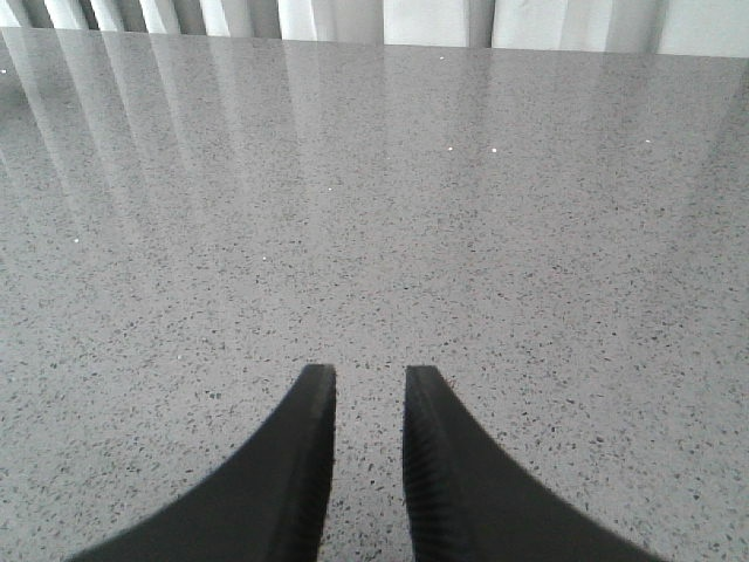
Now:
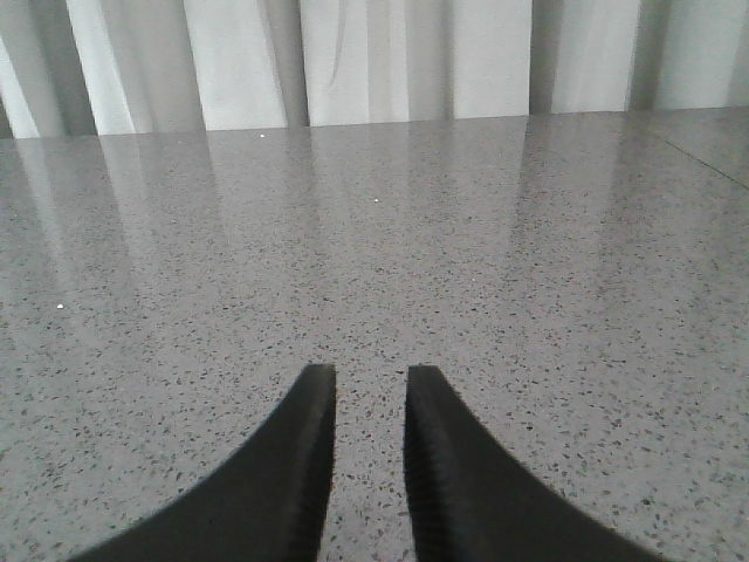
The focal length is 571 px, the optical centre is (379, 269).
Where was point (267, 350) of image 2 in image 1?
[443, 342]
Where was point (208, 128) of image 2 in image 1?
[387, 41]
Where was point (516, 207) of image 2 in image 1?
[717, 200]
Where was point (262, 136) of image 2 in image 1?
[440, 55]
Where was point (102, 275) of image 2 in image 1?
[296, 224]
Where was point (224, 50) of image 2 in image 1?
out of view
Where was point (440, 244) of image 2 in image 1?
[624, 239]
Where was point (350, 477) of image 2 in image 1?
hidden
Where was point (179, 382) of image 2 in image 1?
[367, 361]
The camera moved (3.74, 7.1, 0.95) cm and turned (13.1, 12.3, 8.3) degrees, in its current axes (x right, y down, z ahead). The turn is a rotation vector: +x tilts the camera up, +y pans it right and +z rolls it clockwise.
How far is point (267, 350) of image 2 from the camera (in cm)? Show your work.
Same point in image 1: (443, 342)
Lens distortion: small
With the camera's turn undone = (443, 342) rotated by (-13.1, -12.3, -8.3) degrees = (340, 479)
Disparity in y = 479 - 350 = 129 px
Pixels from centre = 479 - 269 = 210 px
Depth = (focal length × move down - pixels from centre × move ahead) / disparity = (571 × 7.1 - 210 × 0.95) / 129 = (4054.1 - 199.5) / 129 = 3854.6 / 129 = 29.9 cm
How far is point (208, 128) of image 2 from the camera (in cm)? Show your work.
Same point in image 1: (387, 41)
Lens distortion: small
With the camera's turn undone = (387, 41) rotated by (-13.1, -12.3, -8.3) degrees = (243, 188)
Disparity in y = 188 - 128 = 60 px
Pixels from centre = 188 - 269 = -81 px
Depth = (focal length × move down - pixels from centre × move ahead) / disparity = (571 × 7.1 - (-81) × 0.95) / 60 = (4054.1 - (-76.95)) / 60 = 4131.05 / 60 = 68.9 cm
